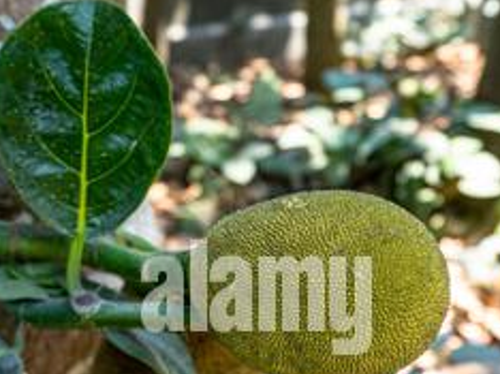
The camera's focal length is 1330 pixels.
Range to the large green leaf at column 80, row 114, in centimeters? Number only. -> 79.1
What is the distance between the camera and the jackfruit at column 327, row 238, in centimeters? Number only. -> 70.4
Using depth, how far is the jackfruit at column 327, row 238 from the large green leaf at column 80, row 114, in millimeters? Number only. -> 185
